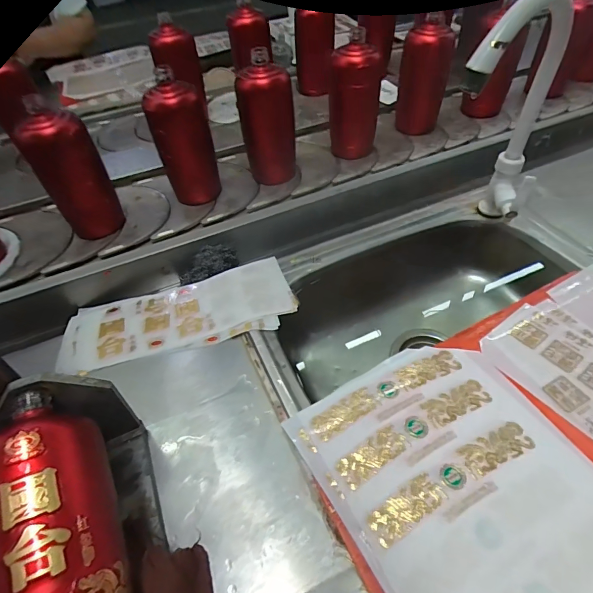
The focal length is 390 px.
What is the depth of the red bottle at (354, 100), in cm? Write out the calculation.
Endpoints: (358, 25), (351, 160)
Real size ≈ 22.6 cm
Size in pixels = √((358 - 351)² + (160 - 25)²) = 135 px
Distance = focal length × real size / size in pixels = 390 × 22.6 / 135 = 65.3 cm
